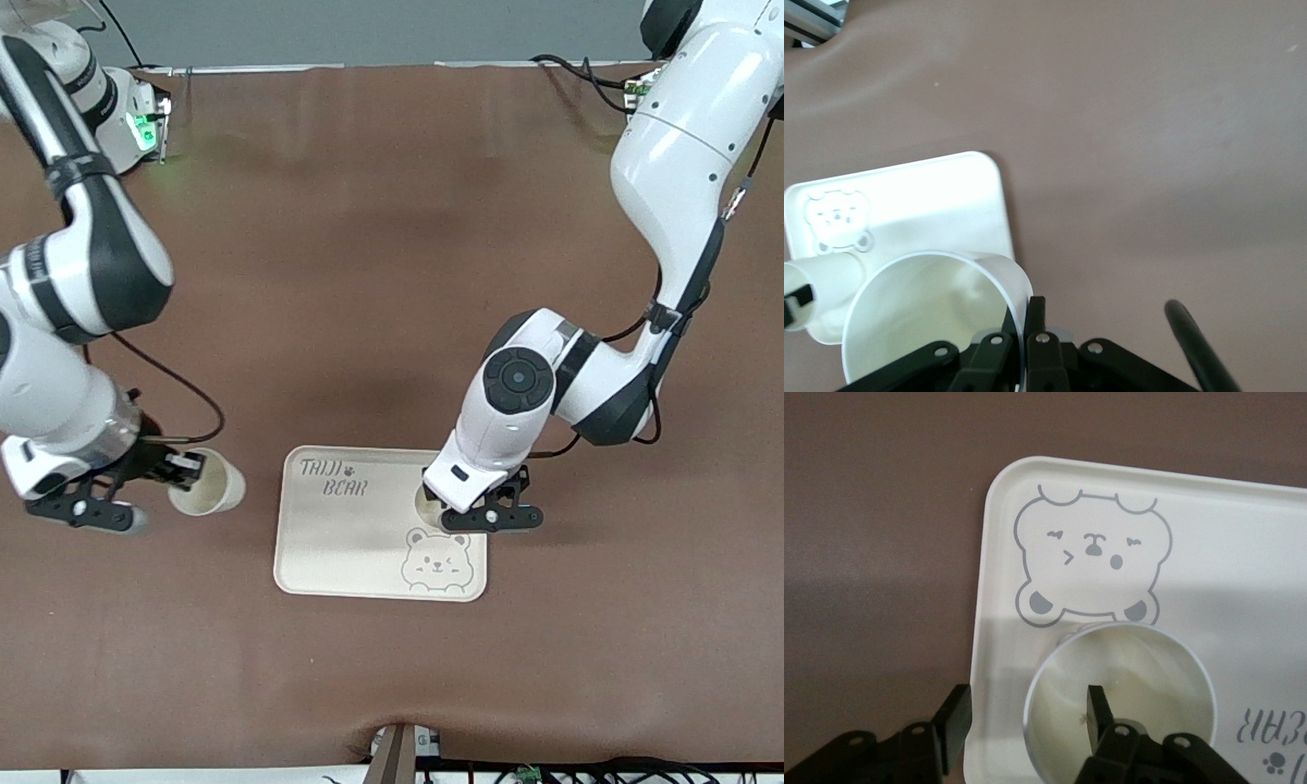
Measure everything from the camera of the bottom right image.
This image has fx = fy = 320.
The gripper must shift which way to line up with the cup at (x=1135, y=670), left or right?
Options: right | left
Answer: right
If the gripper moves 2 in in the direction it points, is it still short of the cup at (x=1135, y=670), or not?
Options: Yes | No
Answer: No
